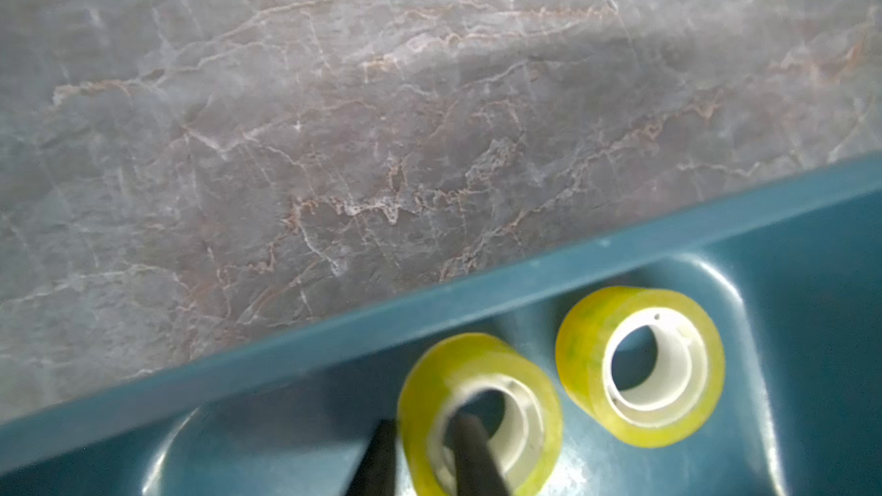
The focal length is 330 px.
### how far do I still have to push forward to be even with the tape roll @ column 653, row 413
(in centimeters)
1.0 cm.

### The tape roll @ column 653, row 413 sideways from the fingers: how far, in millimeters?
Right 75 mm.

